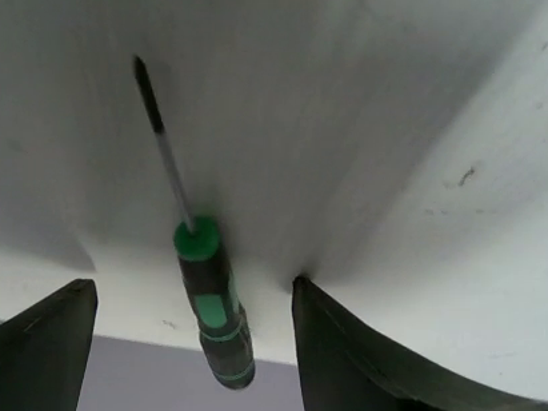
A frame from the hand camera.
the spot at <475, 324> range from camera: 17 cm.
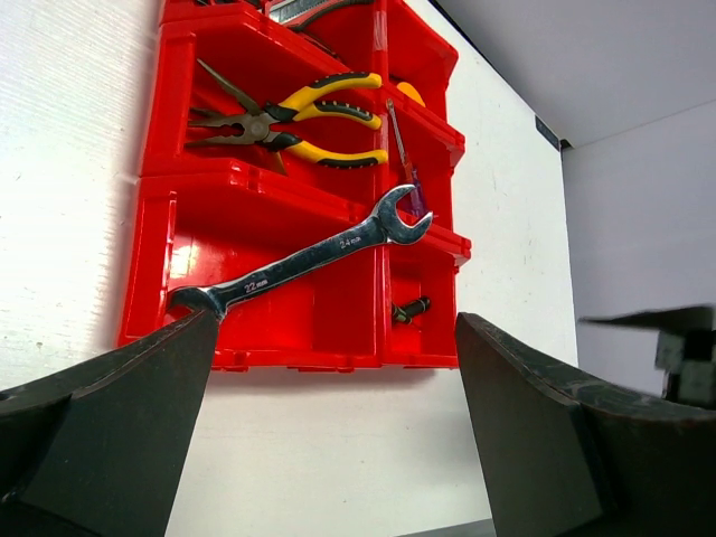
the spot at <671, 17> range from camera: 67 cm.
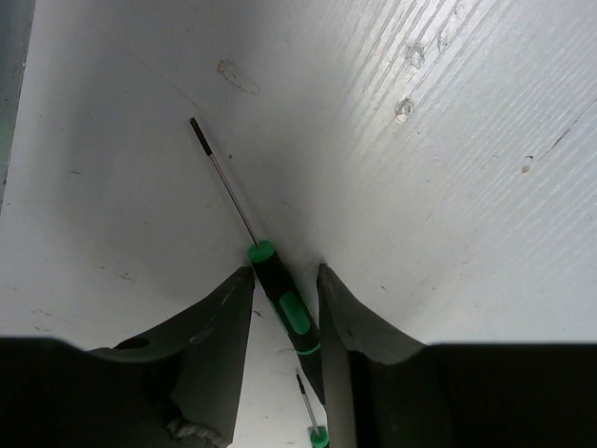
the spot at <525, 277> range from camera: 15 cm.
